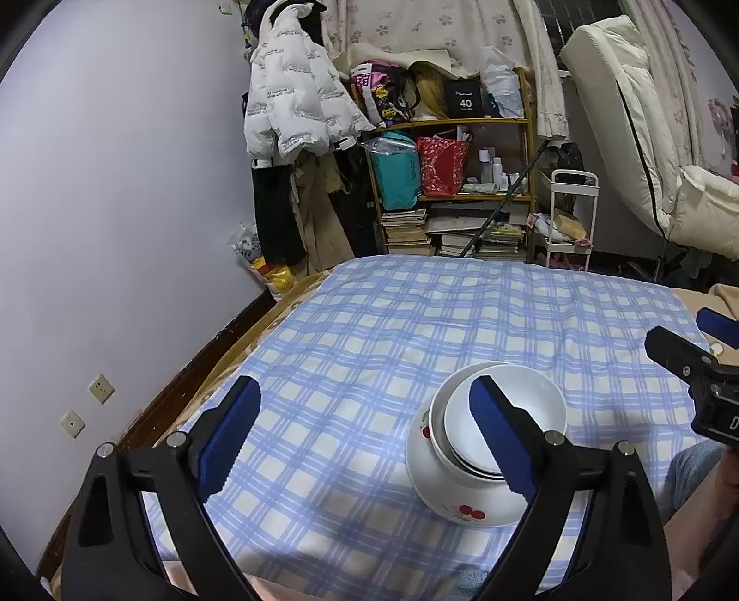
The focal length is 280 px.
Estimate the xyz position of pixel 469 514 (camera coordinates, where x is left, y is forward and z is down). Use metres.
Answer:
(-0.098, 0.201, 0.201)

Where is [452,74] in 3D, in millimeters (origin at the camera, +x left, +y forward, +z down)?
(-326, 789, -853)

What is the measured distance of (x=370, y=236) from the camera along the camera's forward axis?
1.297 m

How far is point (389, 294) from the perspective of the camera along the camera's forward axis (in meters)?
0.551

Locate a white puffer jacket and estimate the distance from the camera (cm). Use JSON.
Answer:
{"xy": [296, 107], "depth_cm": 73.1}

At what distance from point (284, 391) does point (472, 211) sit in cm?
107.3

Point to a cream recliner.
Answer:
(647, 139)

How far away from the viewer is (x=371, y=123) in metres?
0.995

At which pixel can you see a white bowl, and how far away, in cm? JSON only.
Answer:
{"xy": [439, 444], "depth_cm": 21.7}

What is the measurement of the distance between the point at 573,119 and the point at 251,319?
1844 millimetres

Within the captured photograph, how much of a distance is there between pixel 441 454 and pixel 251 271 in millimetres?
1285

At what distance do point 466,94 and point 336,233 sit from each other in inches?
31.76

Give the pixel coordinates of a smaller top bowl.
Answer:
(522, 402)

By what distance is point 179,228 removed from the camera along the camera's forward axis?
945 millimetres

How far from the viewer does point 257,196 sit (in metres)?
1.065

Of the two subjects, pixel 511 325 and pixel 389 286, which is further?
pixel 389 286

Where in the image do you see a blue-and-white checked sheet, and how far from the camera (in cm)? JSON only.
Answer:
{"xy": [370, 333], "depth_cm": 46.1}

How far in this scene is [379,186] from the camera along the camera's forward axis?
1.117 m

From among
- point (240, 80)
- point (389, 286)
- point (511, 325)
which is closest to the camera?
point (511, 325)

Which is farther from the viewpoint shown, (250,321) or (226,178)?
(250,321)

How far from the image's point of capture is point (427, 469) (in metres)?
0.243

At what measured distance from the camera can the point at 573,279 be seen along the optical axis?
0.481 meters

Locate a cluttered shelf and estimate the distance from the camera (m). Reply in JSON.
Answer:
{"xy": [457, 162], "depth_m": 0.990}
